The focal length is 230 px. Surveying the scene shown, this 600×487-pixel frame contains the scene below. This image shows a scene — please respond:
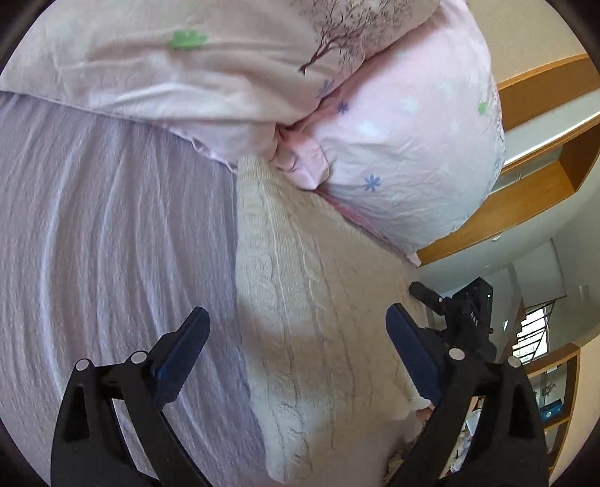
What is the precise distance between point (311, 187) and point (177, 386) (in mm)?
215

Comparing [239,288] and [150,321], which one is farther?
[239,288]

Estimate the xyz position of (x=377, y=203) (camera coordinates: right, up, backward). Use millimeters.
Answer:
(104, 53, -292)

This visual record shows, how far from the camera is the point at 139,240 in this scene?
4.38 inches

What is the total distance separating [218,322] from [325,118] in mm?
217

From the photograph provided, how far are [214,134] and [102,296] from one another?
13.3 centimetres

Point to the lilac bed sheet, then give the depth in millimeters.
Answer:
[112, 244], 98 millimeters

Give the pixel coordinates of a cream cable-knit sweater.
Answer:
(311,322)

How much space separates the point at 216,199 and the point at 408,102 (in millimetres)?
211

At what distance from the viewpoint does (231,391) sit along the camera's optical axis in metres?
0.119

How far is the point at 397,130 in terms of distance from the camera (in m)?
0.205

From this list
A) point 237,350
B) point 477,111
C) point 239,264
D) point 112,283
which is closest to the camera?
point 112,283

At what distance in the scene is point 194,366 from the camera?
0.362 feet

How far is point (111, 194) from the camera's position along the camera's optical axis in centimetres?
10.3

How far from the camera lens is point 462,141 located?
0.714 ft

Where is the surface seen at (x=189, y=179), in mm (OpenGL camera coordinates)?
(-80, 47, -153)

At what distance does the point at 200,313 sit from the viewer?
0.321 feet

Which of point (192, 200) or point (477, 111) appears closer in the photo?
point (192, 200)

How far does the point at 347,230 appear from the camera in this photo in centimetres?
30.7
